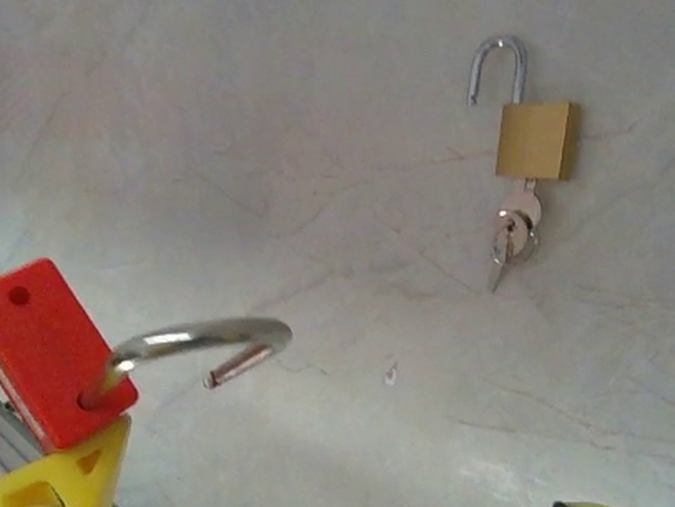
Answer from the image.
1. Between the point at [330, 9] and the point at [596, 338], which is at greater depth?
the point at [330, 9]
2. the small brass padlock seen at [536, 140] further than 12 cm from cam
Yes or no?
yes
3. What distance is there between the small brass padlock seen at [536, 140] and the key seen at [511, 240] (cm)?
3.4 cm
